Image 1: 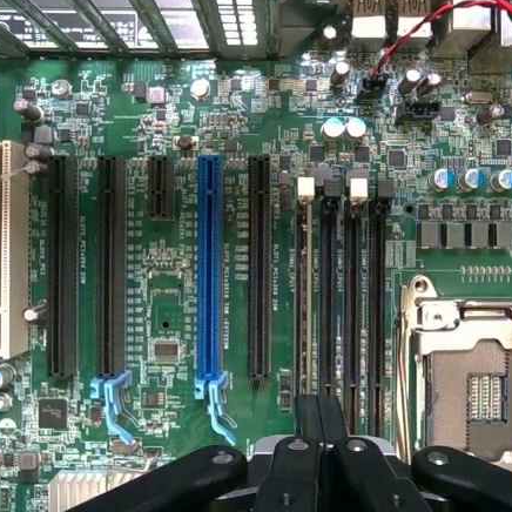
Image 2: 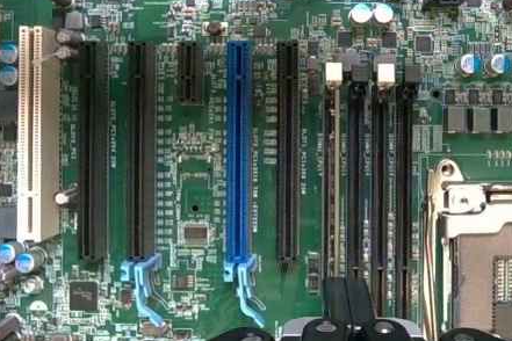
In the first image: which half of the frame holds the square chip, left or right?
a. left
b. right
a

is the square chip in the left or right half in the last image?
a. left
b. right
a

